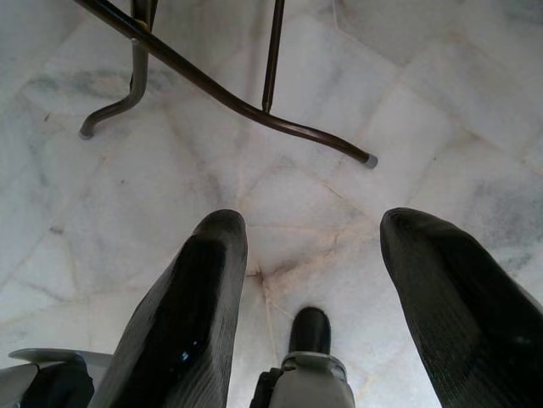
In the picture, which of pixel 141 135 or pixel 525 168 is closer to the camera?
pixel 525 168

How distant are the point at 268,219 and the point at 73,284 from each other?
44.3 cm

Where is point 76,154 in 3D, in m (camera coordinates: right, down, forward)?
(-0.459, -0.111, 0.800)

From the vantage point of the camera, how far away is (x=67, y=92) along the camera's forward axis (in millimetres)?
851

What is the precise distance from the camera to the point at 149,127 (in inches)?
30.83

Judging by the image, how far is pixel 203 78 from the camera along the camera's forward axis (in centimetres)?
50.3

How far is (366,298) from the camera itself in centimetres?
62.6

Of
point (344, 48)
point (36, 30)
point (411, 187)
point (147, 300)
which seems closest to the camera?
point (147, 300)

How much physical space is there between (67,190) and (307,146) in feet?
1.824

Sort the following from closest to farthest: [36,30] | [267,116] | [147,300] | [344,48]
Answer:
[147,300] < [267,116] < [344,48] < [36,30]

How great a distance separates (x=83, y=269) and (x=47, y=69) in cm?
53.9

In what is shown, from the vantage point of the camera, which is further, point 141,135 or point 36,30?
point 36,30

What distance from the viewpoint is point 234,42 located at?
81.1 centimetres

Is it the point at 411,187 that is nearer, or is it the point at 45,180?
the point at 411,187

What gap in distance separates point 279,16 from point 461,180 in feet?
1.545

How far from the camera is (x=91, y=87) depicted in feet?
2.763

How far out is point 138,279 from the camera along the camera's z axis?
27.77 inches

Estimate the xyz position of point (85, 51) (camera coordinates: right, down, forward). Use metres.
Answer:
(-0.476, -0.384, 0.868)

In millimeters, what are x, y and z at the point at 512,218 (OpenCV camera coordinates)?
(450, 33, 628)

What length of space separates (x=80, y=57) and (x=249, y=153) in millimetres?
534

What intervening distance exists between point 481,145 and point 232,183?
1.662 ft

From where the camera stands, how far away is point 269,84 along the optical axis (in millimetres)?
602

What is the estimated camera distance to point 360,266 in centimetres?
64.2
